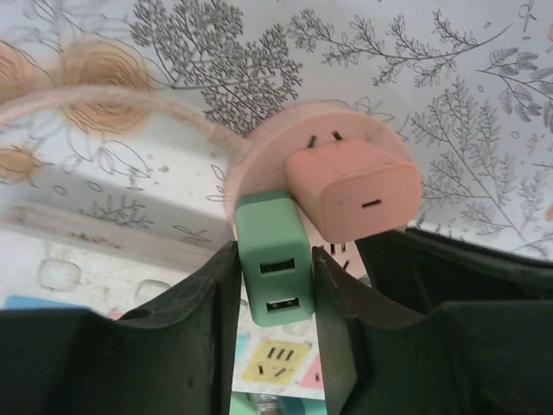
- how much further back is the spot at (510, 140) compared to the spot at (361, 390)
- 15.8 centimeters
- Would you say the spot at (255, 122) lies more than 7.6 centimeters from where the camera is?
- yes
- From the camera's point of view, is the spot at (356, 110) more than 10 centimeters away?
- yes
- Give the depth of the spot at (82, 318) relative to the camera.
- 3.7 centimeters
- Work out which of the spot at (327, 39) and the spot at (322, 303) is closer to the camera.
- the spot at (322, 303)
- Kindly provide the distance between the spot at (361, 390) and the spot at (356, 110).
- 15.3 centimeters
